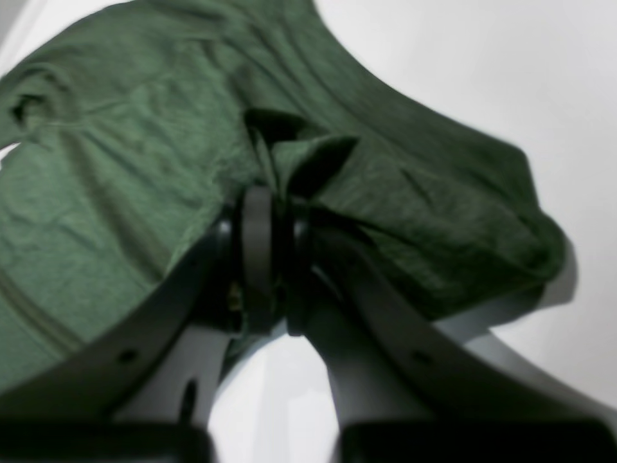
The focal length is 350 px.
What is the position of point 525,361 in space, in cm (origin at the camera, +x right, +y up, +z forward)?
(7.0, -4.2, 11.7)

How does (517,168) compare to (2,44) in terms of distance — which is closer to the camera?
(517,168)

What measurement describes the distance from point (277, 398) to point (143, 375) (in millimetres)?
119

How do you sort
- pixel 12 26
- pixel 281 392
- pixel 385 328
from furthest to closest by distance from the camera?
pixel 12 26 → pixel 281 392 → pixel 385 328

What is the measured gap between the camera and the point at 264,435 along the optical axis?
0.512ft

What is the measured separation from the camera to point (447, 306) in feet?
0.39

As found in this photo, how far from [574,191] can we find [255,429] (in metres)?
0.16

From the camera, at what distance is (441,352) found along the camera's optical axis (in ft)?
0.19

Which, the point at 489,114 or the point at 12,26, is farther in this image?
the point at 12,26

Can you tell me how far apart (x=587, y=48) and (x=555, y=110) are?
0.081 feet

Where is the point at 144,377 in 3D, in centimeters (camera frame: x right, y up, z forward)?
(-2.5, -2.2, 5.2)

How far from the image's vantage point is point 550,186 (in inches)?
4.89

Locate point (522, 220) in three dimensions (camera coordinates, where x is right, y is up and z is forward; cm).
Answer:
(6.8, 0.3, 11.6)

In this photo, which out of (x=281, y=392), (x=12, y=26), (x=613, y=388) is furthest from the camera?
(x=12, y=26)

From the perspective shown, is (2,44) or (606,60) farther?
(2,44)

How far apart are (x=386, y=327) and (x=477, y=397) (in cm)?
1.8

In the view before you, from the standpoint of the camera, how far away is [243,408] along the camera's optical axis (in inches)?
6.47

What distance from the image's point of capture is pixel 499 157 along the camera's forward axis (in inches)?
5.10

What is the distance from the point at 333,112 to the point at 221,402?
0.15 m

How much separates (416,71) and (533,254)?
9.5 cm

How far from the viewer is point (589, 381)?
108 millimetres

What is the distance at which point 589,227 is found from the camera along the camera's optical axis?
0.382 feet

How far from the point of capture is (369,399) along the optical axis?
0.07 meters
